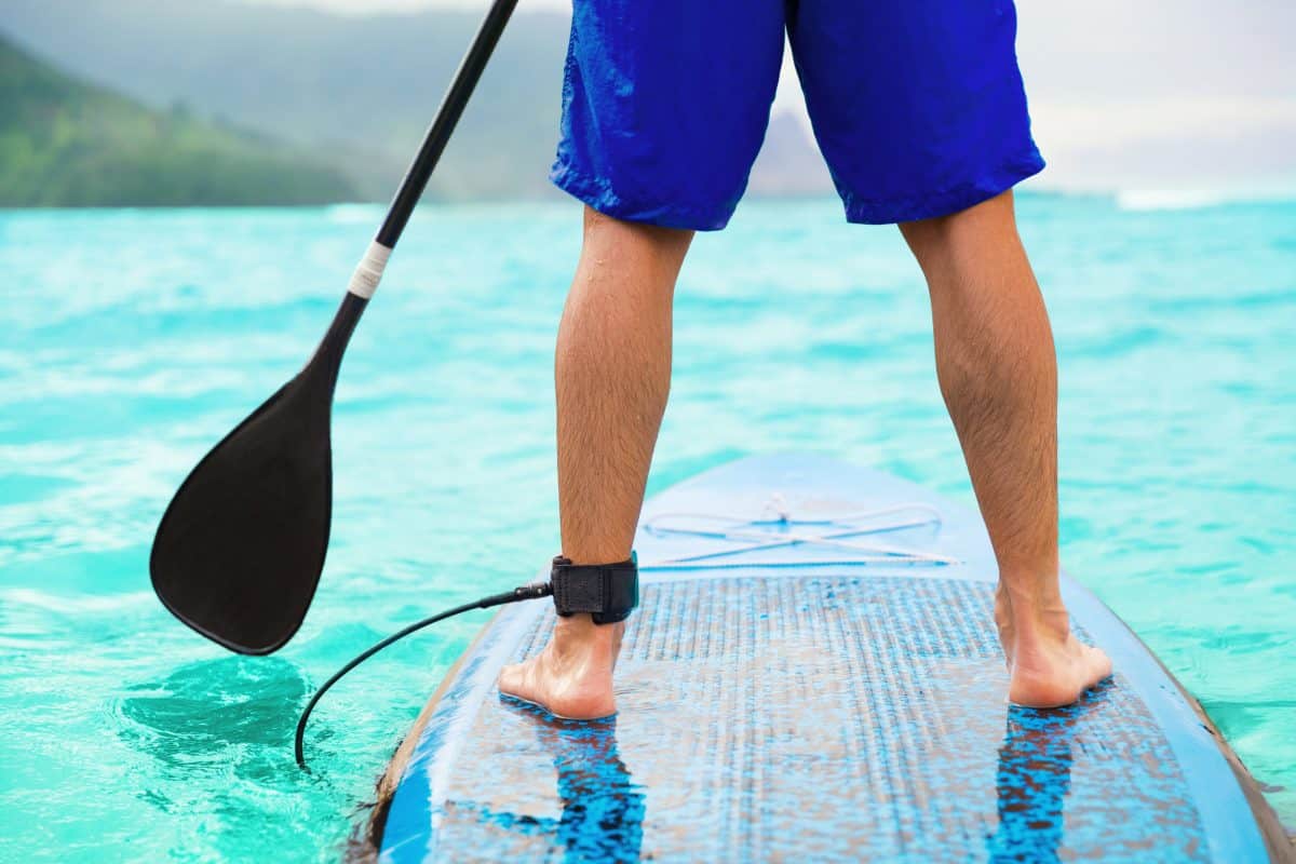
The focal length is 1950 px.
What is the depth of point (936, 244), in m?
1.876
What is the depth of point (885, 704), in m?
1.927
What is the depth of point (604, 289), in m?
1.866
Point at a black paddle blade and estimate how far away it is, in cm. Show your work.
Location: (258, 513)
Edge pixels: (208, 637), (349, 293)
Apparent size = √((349 - 208)² + (637 - 293)²) = 372 px
True size ≈ 38.5 cm
Depth = focal length · true size / apparent size = 1950 · 38.5 / 372 = 201.8 cm
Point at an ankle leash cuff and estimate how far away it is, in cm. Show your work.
Location: (595, 589)
Edge pixels: (550, 582), (637, 593)
Apparent size = √((637 - 550)² + (593 - 582)²) = 88 px
True size ≈ 8.7 cm
Depth = focal length · true size / apparent size = 1950 · 8.7 / 88 = 192.8 cm
